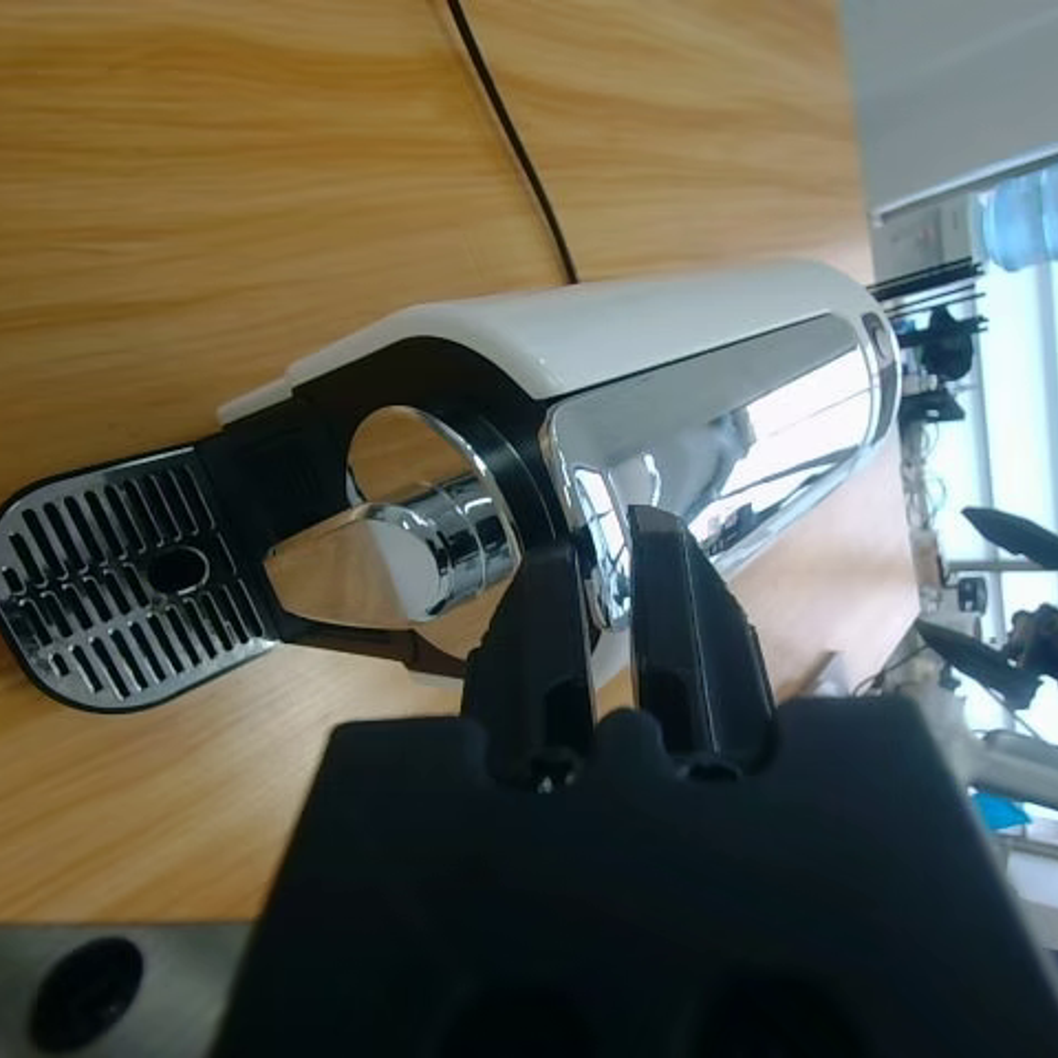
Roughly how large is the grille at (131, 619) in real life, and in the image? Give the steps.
Physical size ≈ 8.2 cm
Edges: (69, 477), (166, 700)
Size in pixels = √((166 − 69)² + (700 − 477)²) = 243 px
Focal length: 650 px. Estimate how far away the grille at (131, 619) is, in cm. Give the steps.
Distance = focal length × physical size / size in pixels = 650 × 8.2 / 243 = 21.9 cm
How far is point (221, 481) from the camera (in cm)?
24.5
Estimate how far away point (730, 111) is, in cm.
58.3
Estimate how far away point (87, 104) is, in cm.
23.4
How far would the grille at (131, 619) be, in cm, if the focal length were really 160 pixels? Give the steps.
Distance = focal length × physical size / size in pixels = 160 × 8.2 / 243 = 5.4 cm
